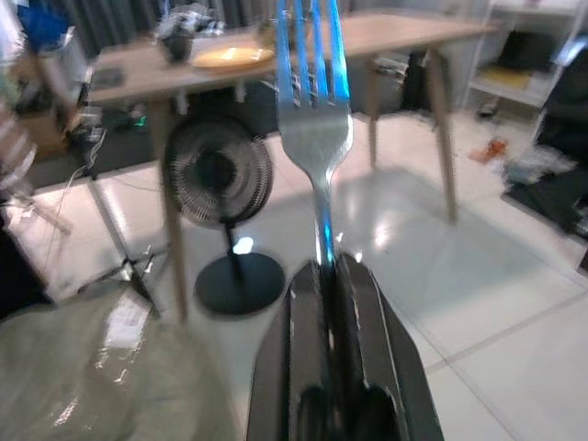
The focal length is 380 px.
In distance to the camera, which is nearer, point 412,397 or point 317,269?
point 412,397

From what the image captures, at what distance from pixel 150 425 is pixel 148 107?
689 millimetres

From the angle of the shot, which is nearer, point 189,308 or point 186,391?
point 186,391

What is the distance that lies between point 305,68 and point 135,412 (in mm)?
641

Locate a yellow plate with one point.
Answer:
[231,58]

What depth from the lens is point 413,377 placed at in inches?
2.64

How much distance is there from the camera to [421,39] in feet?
3.291

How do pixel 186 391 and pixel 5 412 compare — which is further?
pixel 186 391

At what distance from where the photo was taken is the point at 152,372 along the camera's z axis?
2.125 ft

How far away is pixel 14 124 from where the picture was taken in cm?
130.5

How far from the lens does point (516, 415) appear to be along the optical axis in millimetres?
842

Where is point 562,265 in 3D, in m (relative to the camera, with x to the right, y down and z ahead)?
(0.854, 0.148, 1.200)

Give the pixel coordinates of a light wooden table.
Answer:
[386, 33]

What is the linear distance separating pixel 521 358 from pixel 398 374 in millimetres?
1089

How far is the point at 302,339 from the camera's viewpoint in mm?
73

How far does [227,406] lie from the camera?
0.676 metres

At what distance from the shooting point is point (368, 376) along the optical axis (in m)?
0.065

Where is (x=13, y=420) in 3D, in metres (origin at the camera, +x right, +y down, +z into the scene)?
(-0.381, 0.269, 0.499)

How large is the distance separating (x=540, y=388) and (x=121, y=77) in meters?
1.263

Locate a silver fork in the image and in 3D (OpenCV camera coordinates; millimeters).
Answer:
[315,128], at (6, -31, 126)
